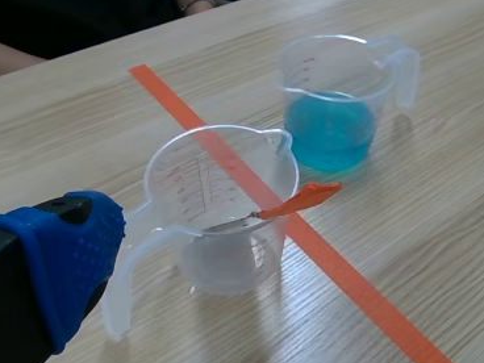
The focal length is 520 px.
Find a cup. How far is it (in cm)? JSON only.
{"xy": [339, 76], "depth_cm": 45.7}
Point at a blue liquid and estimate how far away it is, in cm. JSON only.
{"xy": [333, 132], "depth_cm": 40.8}
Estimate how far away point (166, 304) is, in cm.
35.0
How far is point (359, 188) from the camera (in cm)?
43.5
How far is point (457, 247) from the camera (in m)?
0.396
